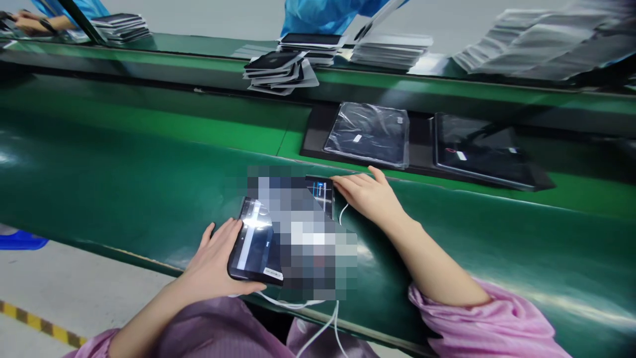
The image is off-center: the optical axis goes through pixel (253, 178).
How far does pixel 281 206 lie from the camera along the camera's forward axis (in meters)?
0.290

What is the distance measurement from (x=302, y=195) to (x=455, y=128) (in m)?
0.458

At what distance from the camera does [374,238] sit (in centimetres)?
28.5

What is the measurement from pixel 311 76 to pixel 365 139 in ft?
1.197

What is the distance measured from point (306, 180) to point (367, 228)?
6.27 inches

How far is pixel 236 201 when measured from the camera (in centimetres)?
32.6

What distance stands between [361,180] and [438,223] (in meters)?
0.190

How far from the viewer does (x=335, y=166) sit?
0.361 meters

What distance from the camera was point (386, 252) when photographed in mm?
272

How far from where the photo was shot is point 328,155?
0.363 metres

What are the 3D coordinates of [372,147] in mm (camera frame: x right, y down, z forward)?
(266, -93, 350)

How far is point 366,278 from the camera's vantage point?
0.254 m

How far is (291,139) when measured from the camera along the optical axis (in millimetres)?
420

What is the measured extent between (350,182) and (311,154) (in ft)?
0.445

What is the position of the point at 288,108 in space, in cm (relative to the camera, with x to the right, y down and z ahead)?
(11.1, -29.9, 49.6)

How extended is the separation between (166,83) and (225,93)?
266 mm

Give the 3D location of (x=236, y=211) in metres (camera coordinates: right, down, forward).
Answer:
(-0.034, 0.086, 0.316)

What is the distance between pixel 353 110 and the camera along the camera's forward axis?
426 millimetres
